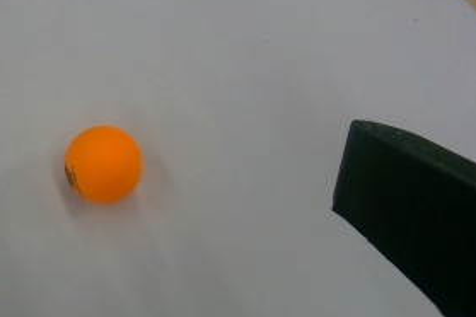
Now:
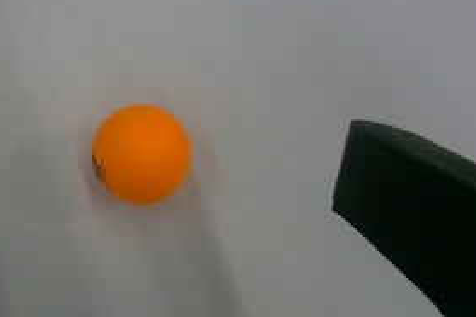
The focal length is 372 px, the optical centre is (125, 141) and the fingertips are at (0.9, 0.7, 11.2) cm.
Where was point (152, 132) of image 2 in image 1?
[110, 141]
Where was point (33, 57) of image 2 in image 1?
[7, 96]
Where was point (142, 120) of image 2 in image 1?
[103, 136]
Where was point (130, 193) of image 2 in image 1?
[97, 191]
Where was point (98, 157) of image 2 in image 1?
[69, 166]
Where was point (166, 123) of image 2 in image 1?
[121, 135]
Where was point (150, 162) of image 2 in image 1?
[111, 164]
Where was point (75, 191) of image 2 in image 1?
[52, 202]
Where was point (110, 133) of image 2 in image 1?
[78, 147]
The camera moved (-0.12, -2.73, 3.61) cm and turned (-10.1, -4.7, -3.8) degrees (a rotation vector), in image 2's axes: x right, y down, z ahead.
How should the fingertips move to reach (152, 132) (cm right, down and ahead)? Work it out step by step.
In image 1: (110, 141)
Lens distortion: small
Corrected for the turn = (110, 141) rotated by (10.1, 4.7, 3.8) degrees = (143, 75)
Parallax in y = 75 - 132 = -57 px
Pixels from centre = 75 - 141 = -66 px
Depth = (focal length * move down - pixels from centre * move ahead) / parallax = (372 * (-2.73) - (-66) * 3.61) / (-57) = (-1015.56 - (-238.26)) / (-57) = -777.3 / (-57) = 13.6 cm
Right of the camera = (x - centre x) * depth / focal length = (152 - 125) * 13.6 / 372 = 1.0 cm
Down from the camera = (y - centre y) * depth / focal length = (132 - 141) * 13.6 / 372 = -0.3 cm
Offset = (right, down, depth) - fingertips = (1.0, -0.3, 13.6) - (0.9, 0.7, 11.2) = (0.1, -1.0, 2.4) cm
Between the fingers? no
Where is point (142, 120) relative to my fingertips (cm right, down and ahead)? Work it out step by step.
In image 1: (103, 136)
Lens distortion: small
Corrected for the turn = (103, 136) rotated by (10.1, 4.7, 3.8) degrees = (136, 69)
Parallax in y = 69 - 120 = -51 px
Pixels from centre = 69 - 141 = -72 px
Depth = (focal length * move down - pixels from centre * move ahead) / parallax = (372 * (-2.73) - (-72) * 3.61) / (-51) = (-1015.56 - (-259.92)) / (-51) = -755.64 / (-51) = 14.8 cm
Right of the camera = (x - centre x) * depth / focal length = (142 - 125) * 14.8 / 372 = 0.7 cm
Down from the camera = (y - centre y) * depth / focal length = (120 - 141) * 14.8 / 372 = -0.8 cm
Offset = (right, down, depth) - fingertips = (0.7, -0.8, 14.8) - (0.9, 0.7, 11.2) = (-0.2, -1.5, 3.6) cm
Between the fingers? no
